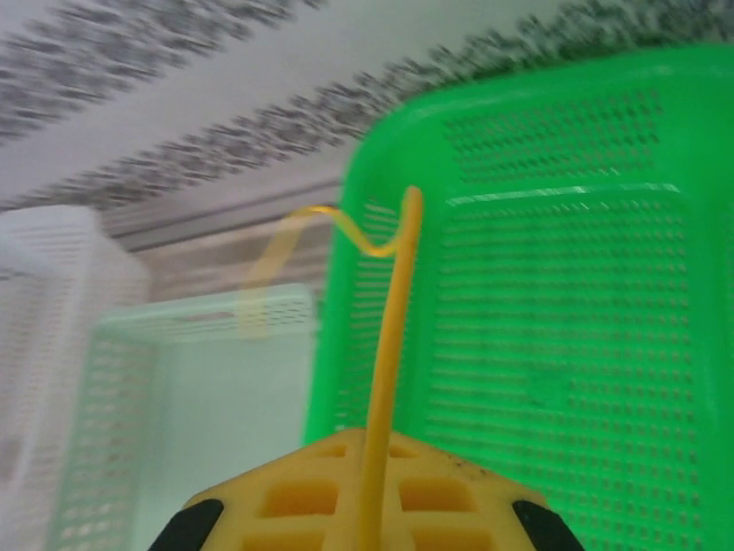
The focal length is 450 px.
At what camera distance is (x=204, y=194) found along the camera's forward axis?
51.2cm

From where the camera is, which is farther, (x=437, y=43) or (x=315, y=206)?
(x=315, y=206)

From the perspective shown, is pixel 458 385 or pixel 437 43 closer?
pixel 437 43

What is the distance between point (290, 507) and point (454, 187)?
322 mm

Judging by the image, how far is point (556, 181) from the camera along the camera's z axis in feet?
1.109

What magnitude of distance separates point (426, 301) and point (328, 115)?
17.7cm

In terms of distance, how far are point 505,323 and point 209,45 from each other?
0.291 meters

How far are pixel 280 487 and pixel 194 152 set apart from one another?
1.393 ft

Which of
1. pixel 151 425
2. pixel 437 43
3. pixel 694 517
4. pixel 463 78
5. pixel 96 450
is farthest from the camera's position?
pixel 151 425

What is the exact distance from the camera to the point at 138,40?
311mm

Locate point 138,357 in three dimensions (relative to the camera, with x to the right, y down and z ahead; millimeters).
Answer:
(-235, 79, 459)

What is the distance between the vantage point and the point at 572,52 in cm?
31.3

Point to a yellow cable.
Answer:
(390,344)

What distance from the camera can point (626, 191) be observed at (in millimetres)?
320

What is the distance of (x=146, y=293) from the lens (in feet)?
1.683

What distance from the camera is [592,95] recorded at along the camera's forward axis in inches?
10.72

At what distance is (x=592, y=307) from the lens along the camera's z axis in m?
0.313

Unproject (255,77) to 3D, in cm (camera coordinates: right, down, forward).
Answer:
(-8.6, -15.5, 34.2)
